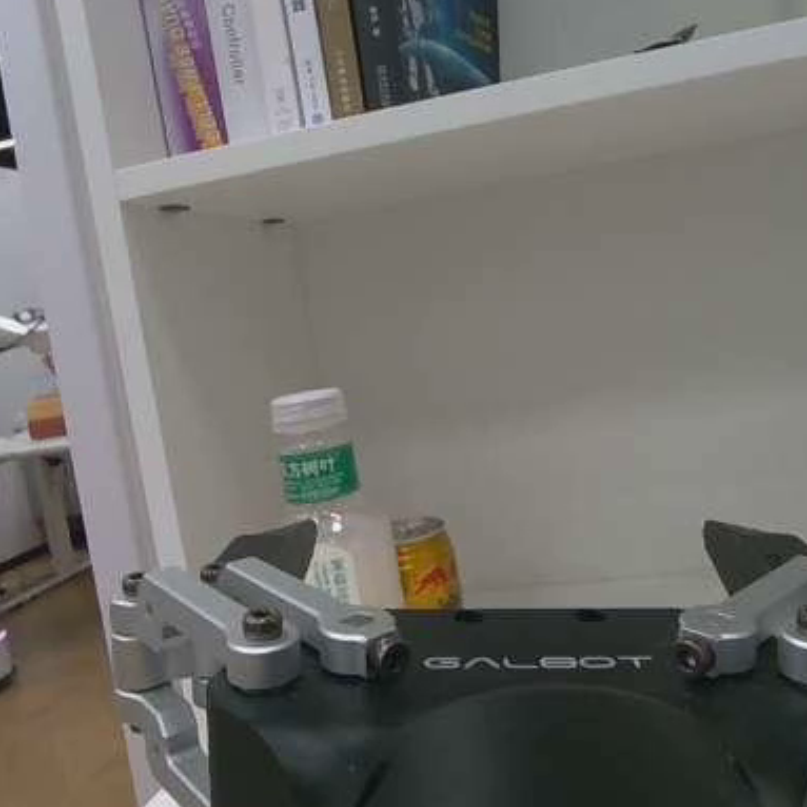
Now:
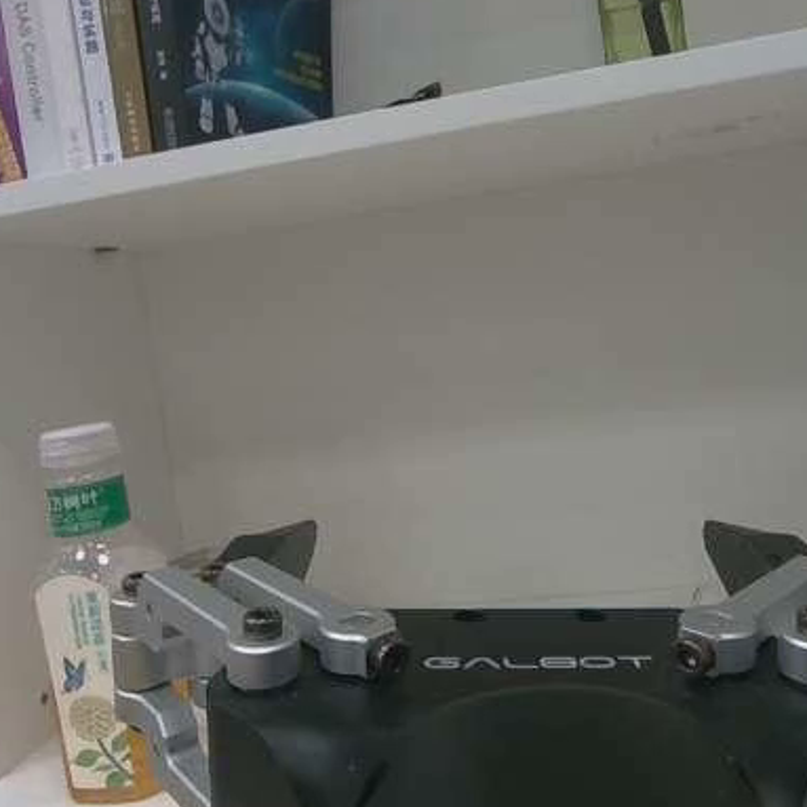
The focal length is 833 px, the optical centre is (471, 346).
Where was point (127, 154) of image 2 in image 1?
[336, 115]
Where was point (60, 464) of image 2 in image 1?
[293, 430]
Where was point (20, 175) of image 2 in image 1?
[220, 141]
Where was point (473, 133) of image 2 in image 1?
[731, 77]
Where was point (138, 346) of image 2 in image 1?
[300, 320]
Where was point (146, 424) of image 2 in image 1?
hidden
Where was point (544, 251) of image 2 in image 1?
[725, 213]
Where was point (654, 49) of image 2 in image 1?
out of view
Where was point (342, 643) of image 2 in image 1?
on the gripper
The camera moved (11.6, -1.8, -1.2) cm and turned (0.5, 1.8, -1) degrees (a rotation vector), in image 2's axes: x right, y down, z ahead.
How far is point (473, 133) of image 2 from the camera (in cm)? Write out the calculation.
Match in image 1: (731, 77)
Lens distortion: small
Corrected for the turn = (731, 77) rotated by (-0.5, -1.8, 1) degrees = (706, 92)
Disparity in x = 706 - 473 = 233 px
Pixels from centre = 706 - 471 = 235 px
Depth = (focal length · move right - pixels from centre · move ahead) / disparity = (833 · 11.6 - 235 · (-1.2)) / 233 = (9662.8 - (-282)) / 233 = 9944.8 / 233 = 42.7 cm
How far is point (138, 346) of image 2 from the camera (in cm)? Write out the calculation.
Match in image 1: (300, 320)
Lens distortion: small
Corrected for the turn = (300, 320) rotated by (-0.5, -1.8, 1) degrees = (273, 324)
Disparity in x = 273 - 138 = 135 px
Pixels from centre = 273 - 471 = -198 px
Depth = (focal length · move right - pixels from centre · move ahead) / disparity = (833 · 11.6 - (-198) · (-1.2)) / 135 = (9662.8 - 237.6) / 135 = 9425.2 / 135 = 69.8 cm
